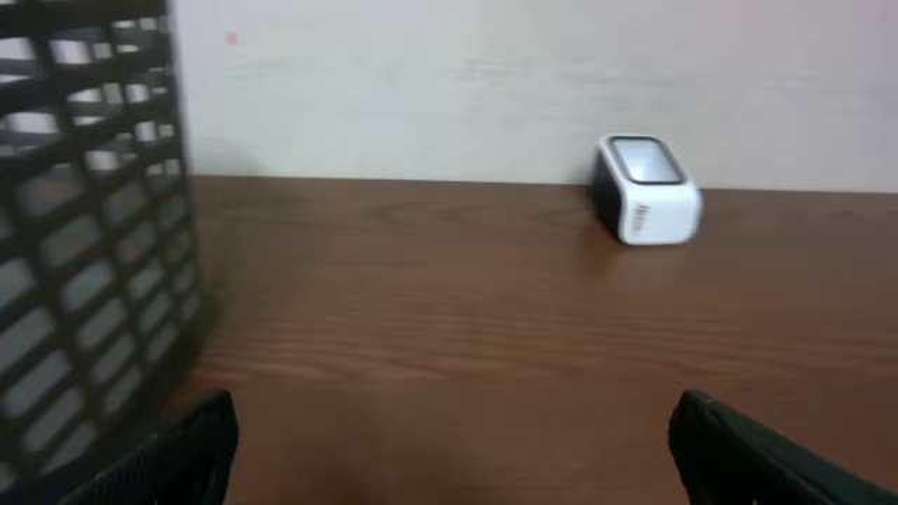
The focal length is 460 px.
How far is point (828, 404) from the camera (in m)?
0.32
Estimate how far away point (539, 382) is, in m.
0.32
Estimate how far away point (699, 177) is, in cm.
62.5
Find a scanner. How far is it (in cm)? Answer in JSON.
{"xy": [646, 190], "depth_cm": 45.6}
